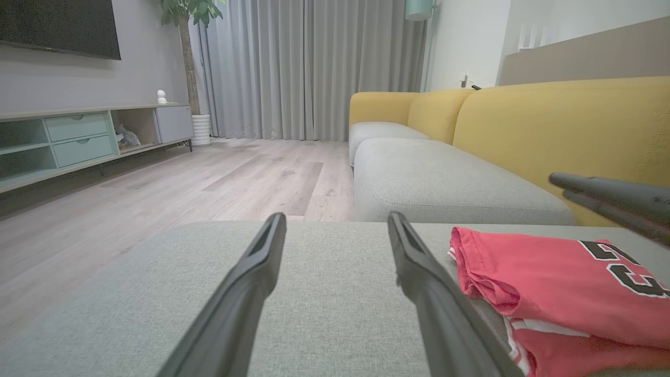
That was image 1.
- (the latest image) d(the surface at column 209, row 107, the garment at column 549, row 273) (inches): 161.5
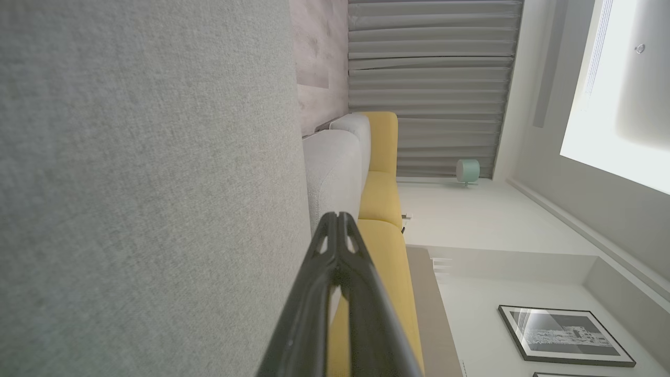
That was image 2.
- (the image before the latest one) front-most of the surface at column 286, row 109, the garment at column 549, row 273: garment at column 549, row 273
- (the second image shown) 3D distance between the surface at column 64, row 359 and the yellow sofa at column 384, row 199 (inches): 80.3
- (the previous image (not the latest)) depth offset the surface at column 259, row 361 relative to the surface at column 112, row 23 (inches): -67.5
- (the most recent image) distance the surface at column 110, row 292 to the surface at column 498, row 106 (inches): 156.2
